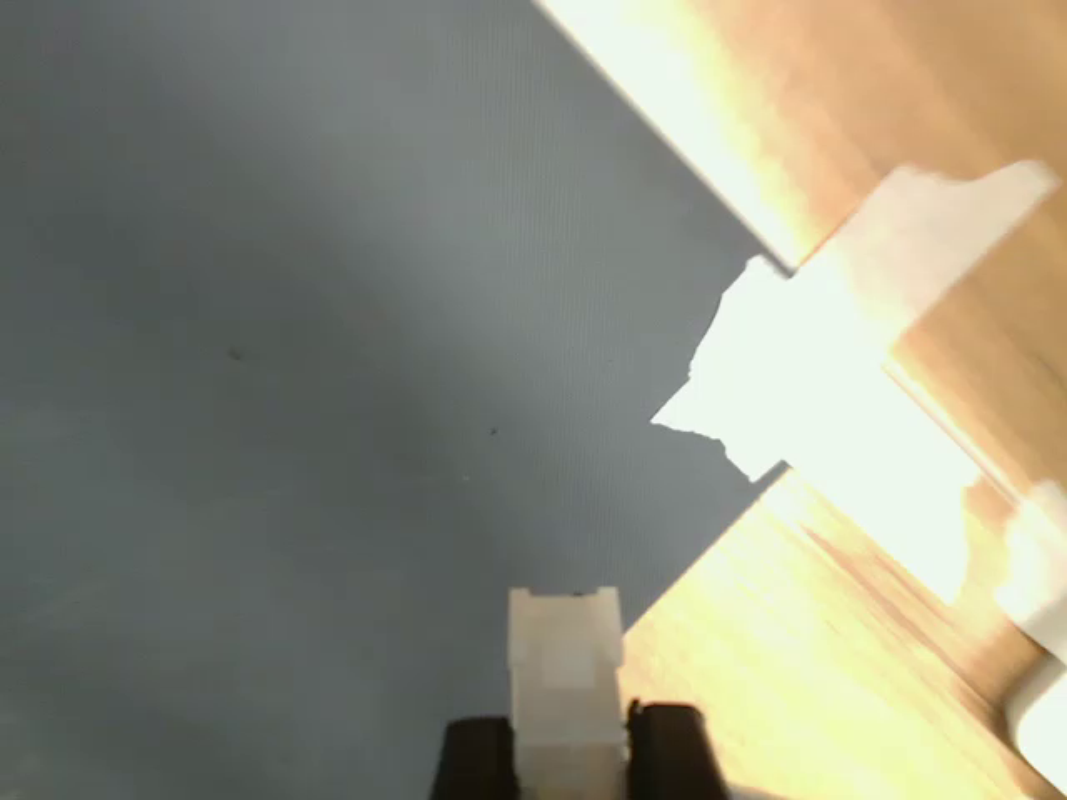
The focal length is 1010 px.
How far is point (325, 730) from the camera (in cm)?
24.8
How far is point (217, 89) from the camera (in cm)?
20.7
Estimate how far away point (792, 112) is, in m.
0.22
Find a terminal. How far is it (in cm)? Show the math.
Pixel: (566, 675)
Opposite edges: (510, 696), (618, 692)
Size in pixels = √((618 − 510)² + (696 − 692)²) = 108 px
Actual size ≈ 1.1 cm
Depth = focal length × actual size ÷ size in pixels = 1010 × 1.1 ÷ 108 = 10.3 cm
